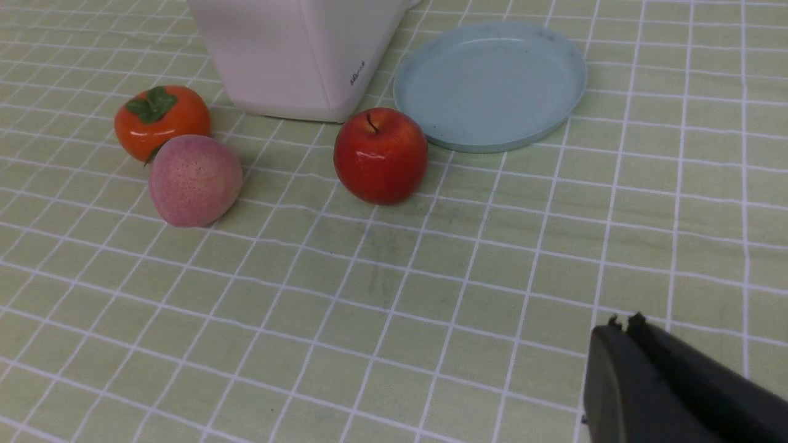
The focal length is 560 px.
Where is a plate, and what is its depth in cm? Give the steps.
Pixel: (490, 82)
Endpoints: (393, 87), (585, 87)
Span in pixels = 585 − 393 = 192 px
Physical span ≈ 18.4 cm
Depth = focal length × physical span / span in pixels = 560 × 18.4 / 192 = 53.7 cm
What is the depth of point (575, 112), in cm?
51.6
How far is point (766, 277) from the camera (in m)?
0.39
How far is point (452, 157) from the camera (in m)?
0.51
